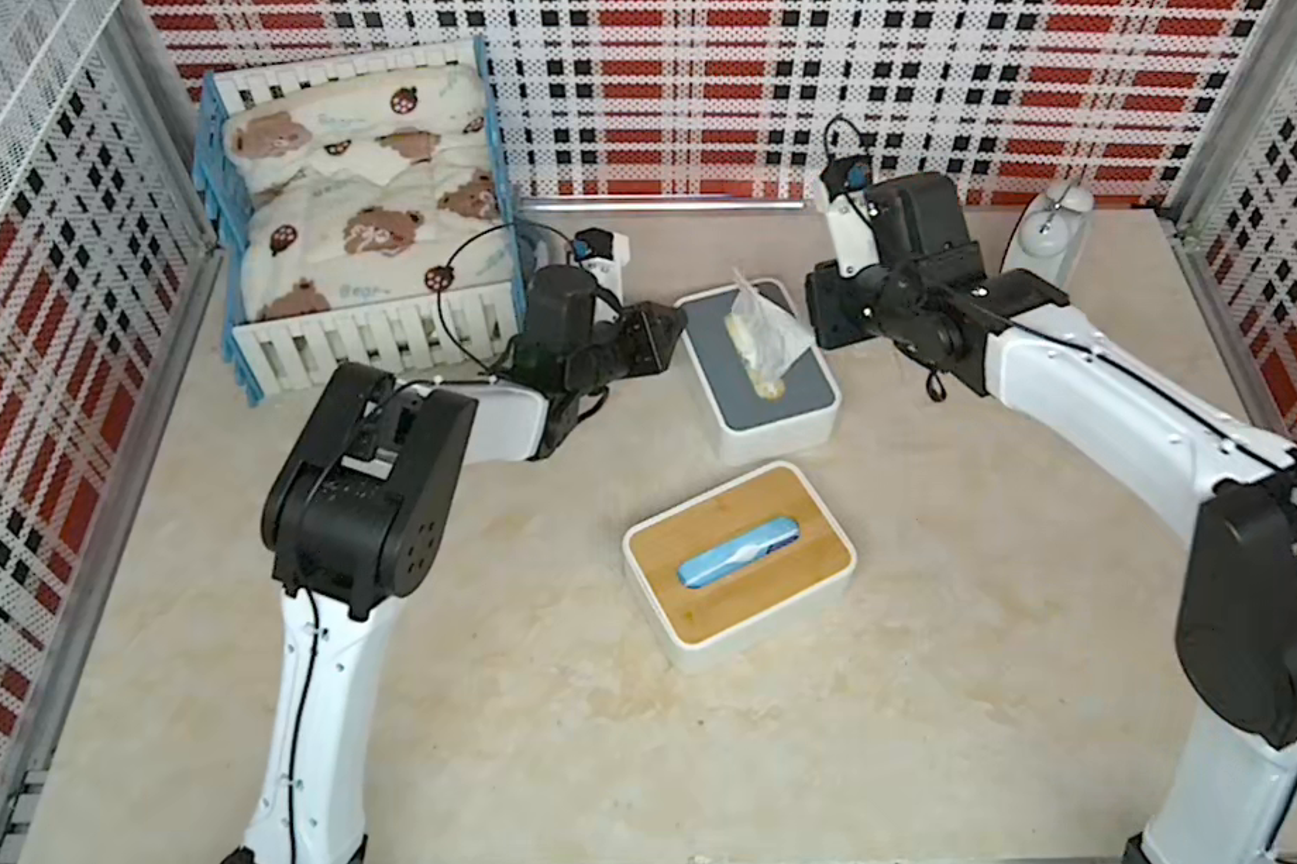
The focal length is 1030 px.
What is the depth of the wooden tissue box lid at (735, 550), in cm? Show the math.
Edges: (646, 592), (824, 507)
Actual span ≈ 17.6 cm
Span in the image = √((824 - 646)² + (592 - 507)²) = 197 px
Depth = focal length × actual span / span in the image = 1030 × 17.6 / 197 = 92.0 cm
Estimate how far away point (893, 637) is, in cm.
91.2
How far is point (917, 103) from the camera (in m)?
1.189
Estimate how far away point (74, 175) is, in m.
1.008
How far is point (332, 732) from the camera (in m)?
0.624
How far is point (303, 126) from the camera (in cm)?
109.2
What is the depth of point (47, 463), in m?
0.968
